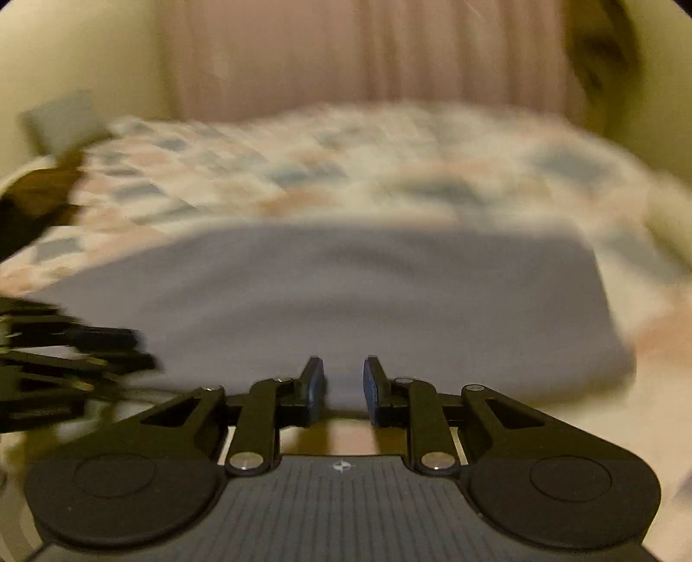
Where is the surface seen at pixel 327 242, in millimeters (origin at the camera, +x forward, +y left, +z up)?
(248, 13, 39)

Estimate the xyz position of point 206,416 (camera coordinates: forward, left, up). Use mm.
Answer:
(72, 35, -31)

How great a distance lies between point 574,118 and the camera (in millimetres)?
1309

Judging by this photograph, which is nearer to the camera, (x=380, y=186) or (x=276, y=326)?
(x=276, y=326)

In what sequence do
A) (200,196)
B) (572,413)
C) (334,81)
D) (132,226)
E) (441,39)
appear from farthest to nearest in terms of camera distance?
(334,81), (441,39), (200,196), (132,226), (572,413)

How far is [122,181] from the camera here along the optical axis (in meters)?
0.680

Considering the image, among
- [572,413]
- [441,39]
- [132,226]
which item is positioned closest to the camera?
[572,413]

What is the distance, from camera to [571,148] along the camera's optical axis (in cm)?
45.2

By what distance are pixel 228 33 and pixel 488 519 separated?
224.2cm

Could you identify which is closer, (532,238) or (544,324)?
(544,324)

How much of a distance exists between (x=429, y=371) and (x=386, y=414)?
71 millimetres

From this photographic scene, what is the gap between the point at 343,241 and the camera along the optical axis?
0.807ft

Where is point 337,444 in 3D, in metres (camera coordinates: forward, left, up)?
(0.129, 0.003, -0.065)

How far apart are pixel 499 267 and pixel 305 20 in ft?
6.290

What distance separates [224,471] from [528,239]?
0.797ft

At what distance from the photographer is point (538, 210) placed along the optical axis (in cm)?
34.6

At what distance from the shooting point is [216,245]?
0.878ft

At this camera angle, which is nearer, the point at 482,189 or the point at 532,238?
the point at 532,238

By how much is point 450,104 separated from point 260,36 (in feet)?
3.869

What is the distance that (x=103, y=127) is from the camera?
1.048 meters

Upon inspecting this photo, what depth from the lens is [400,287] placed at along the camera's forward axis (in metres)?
0.208

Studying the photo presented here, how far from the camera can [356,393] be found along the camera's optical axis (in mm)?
147

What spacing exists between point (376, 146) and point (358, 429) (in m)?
0.632
